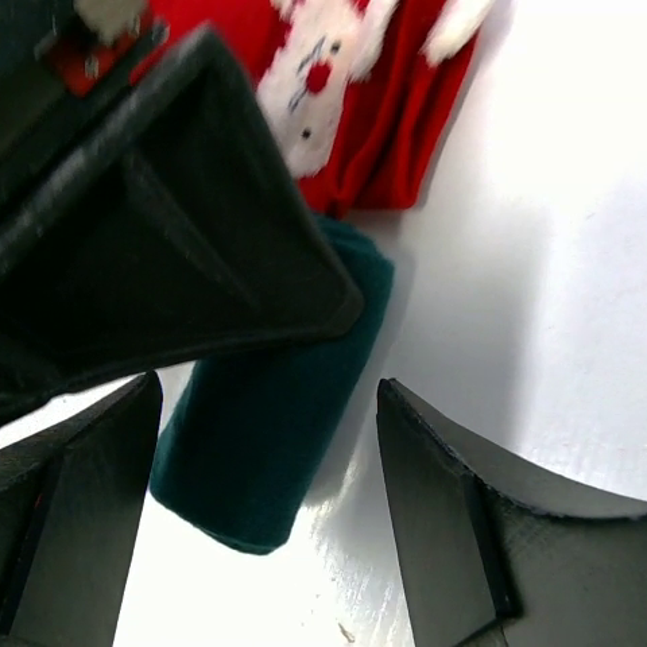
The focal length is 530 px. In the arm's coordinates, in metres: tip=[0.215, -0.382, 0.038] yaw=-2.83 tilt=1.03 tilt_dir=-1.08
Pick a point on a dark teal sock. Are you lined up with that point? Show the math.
Dark teal sock: pixel (243, 444)
Spot straight below the gripper: (266, 389)
Error right in the picture ≈ -0.001 m
Error up in the picture ≈ -0.014 m
Picture right, in the arm's axes = (cos(yaw), sin(yaw)) = (cos(-2.83), sin(-2.83)) = (-0.952, -0.307)
Picture up, in the arm's axes = (-sin(yaw), cos(yaw)) = (0.307, -0.952)
Move = error right × picture right + error up × picture up = -0.001 × (-0.952, -0.307) + (-0.014) × (0.307, -0.952) = (-0.003, 0.014) m
New position = tip + move = (0.215, -0.382) + (-0.003, 0.014) = (0.212, -0.368) m
Distance to move = √((-0.003)² + 0.014²) = 0.014 m
Lined up (within 0.02 m)? 0.014 < 0.02, so yes
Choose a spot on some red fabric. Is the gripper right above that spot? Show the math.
Red fabric: pixel (395, 113)
Spot straight below the gripper: (266, 389)
Error right in the picture ≈ 0.037 m
Error up in the picture ≈ 0.078 m
Picture right, in the arm's axes = (cos(yaw), sin(yaw)) = (cos(-2.83), sin(-2.83)) = (-0.952, -0.307)
Picture up, in the arm's axes = (-sin(yaw), cos(yaw)) = (0.307, -0.952)
Move = error right × picture right + error up × picture up = 0.037 × (-0.952, -0.307) + 0.078 × (0.307, -0.952) = (-0.011, -0.086) m
New position = tip + move = (0.215, -0.382) + (-0.011, -0.086) = (0.204, -0.468) m
Distance to move = √((-0.011)² + (-0.086)²) = 0.087 m
Lined up (within 0.02 m)? 0.087 ≥ 0.02, so no
